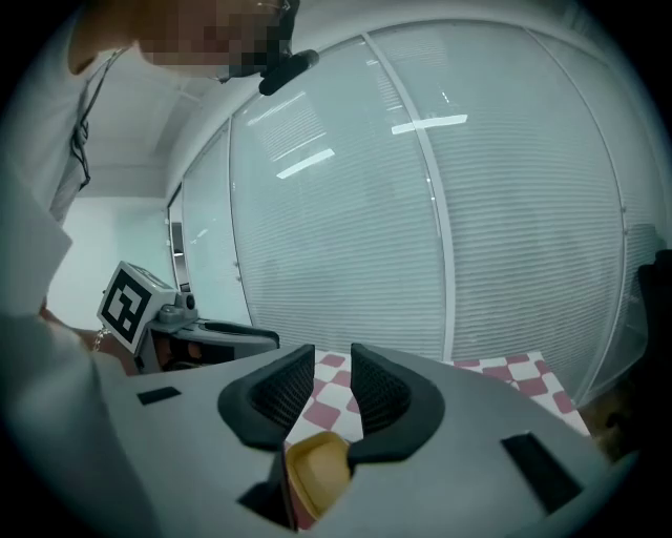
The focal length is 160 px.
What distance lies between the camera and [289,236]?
72.6 centimetres

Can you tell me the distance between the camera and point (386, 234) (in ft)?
1.80

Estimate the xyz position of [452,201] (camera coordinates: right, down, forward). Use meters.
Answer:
(0.384, -0.207, 0.428)

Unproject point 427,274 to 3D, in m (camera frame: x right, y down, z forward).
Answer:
(0.326, 0.035, 0.507)

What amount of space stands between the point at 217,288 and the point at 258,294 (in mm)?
528

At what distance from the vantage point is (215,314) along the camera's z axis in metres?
1.18

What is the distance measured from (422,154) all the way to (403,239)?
309 millimetres

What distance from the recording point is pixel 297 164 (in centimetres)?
65.6

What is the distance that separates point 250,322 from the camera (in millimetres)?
951

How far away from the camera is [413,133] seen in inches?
17.38

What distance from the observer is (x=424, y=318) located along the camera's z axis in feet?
1.74

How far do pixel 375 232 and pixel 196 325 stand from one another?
557 millimetres

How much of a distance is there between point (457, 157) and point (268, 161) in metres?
0.85

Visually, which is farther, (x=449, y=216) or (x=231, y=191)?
(x=231, y=191)

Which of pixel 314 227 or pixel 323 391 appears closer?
pixel 323 391

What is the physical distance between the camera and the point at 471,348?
1.482 feet

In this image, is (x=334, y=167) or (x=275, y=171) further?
(x=275, y=171)
